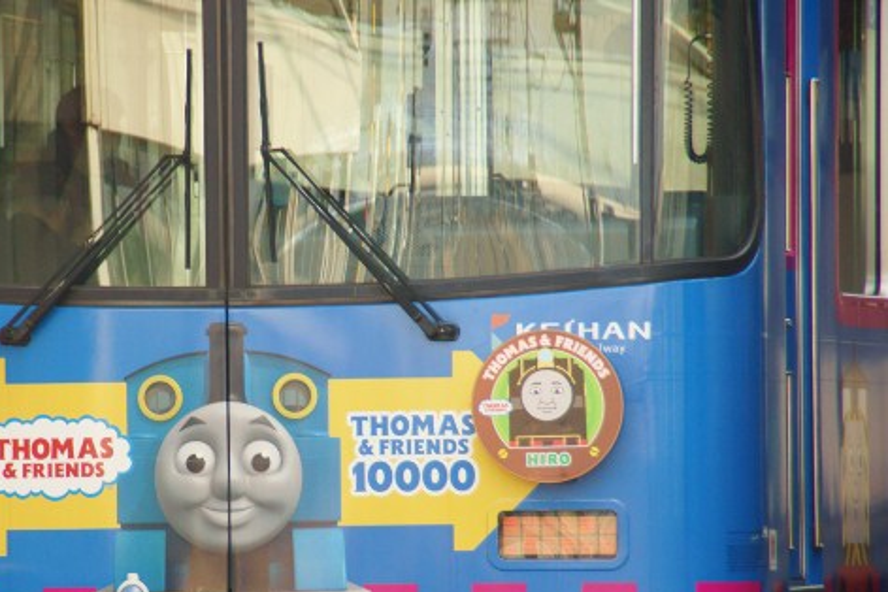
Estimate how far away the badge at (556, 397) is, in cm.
2600.0
